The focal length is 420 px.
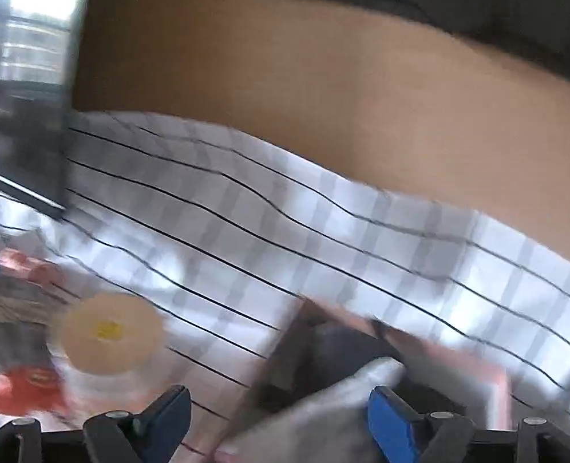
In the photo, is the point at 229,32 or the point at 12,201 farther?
the point at 12,201

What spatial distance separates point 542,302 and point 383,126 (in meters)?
0.20

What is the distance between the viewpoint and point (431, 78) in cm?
32.2

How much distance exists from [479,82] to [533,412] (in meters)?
0.30

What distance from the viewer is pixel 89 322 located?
24.6cm

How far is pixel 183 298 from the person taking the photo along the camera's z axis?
0.40m

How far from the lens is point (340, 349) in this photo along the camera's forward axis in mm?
314

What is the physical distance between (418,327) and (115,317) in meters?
0.27

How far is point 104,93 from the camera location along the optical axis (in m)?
0.47

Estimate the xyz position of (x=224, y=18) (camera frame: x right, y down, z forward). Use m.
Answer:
(-0.057, -0.211, 0.379)

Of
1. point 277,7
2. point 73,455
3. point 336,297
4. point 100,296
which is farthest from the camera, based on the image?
point 336,297

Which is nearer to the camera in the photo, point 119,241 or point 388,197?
point 388,197

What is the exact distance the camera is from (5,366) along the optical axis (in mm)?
262

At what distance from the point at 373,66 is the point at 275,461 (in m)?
0.31

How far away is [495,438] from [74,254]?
1.495ft

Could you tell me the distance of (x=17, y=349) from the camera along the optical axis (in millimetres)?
278

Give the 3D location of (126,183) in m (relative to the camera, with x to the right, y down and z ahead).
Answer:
(-0.177, -0.057, 0.458)

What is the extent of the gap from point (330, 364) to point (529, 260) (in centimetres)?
18.9

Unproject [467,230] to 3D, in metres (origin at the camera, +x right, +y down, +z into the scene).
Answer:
(0.159, -0.004, 0.348)

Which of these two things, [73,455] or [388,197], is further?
[388,197]

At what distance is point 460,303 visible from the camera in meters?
0.36

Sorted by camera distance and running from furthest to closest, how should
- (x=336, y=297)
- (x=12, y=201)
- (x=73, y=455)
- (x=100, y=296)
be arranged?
(x=12, y=201), (x=336, y=297), (x=100, y=296), (x=73, y=455)

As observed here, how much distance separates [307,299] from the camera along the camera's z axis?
0.35m
